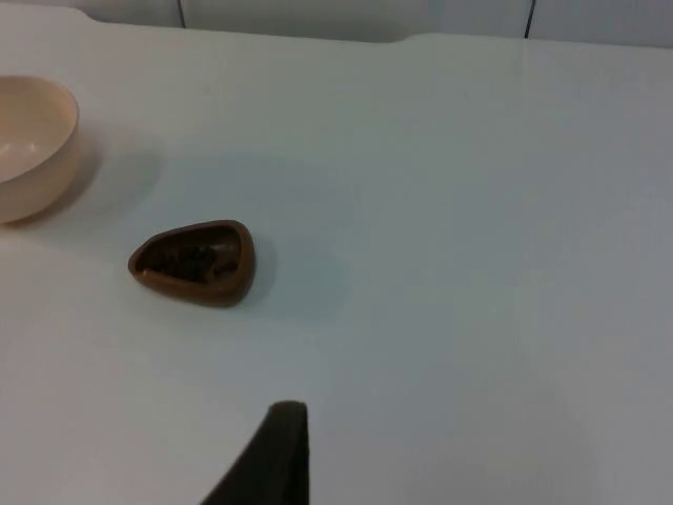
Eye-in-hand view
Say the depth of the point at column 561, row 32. Approx. 70.5 cm.
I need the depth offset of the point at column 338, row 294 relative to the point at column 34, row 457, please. Approx. 7.9 cm.
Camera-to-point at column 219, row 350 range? Approx. 45.7 cm.
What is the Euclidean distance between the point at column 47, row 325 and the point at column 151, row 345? Approx. 8.2 cm.
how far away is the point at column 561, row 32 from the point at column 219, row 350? Approx. 52.0 cm.
